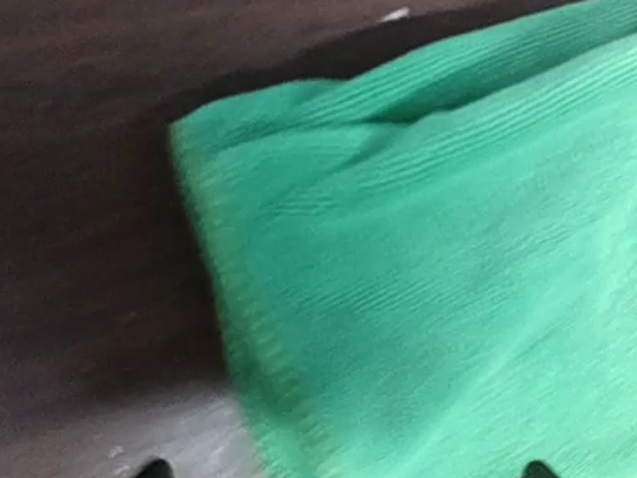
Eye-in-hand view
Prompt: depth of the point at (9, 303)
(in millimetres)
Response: 130 millimetres.

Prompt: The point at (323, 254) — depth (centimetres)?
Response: 12.8 centimetres.

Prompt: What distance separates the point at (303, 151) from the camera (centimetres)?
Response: 12.3 centimetres.

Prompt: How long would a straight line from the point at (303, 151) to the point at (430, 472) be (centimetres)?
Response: 8.7 centimetres.

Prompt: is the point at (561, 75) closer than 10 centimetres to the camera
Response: No.

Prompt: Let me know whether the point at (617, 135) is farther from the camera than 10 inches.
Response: No.

